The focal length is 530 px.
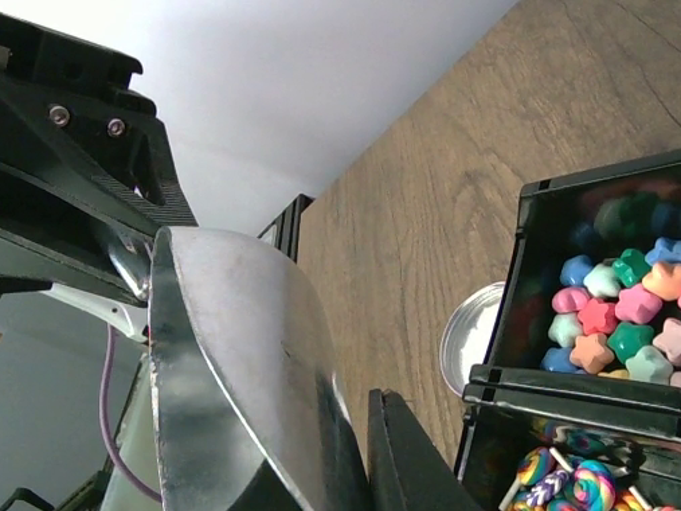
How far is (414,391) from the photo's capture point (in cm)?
41.6

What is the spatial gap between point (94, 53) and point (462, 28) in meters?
0.57

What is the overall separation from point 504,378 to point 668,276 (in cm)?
10.7

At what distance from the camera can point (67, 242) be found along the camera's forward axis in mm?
172

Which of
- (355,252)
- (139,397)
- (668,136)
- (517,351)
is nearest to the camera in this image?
(517,351)

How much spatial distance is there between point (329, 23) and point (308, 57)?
5.4 cm

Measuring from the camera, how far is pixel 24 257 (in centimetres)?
16.2

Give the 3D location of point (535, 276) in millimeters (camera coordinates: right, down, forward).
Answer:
(123, 13, 330)

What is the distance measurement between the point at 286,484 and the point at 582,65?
477 mm

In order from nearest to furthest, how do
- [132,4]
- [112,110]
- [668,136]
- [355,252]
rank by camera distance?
[112,110]
[668,136]
[355,252]
[132,4]

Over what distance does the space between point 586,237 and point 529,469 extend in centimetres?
13.9

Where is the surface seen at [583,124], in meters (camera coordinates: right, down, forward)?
(0.192, -0.103, 0.406)

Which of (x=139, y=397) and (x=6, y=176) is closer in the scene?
(x=6, y=176)

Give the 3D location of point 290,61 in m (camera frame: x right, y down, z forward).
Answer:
(-0.067, -0.264, 0.702)

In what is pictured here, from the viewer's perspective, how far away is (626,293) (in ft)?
0.95

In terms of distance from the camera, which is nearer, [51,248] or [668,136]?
[51,248]

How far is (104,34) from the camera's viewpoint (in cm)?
67.3

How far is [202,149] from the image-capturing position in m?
0.80

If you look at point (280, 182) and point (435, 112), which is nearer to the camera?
point (435, 112)

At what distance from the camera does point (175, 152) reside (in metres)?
0.81

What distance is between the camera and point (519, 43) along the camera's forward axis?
1.773 ft

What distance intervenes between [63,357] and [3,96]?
8.011 feet

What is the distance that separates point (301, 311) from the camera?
0.10m
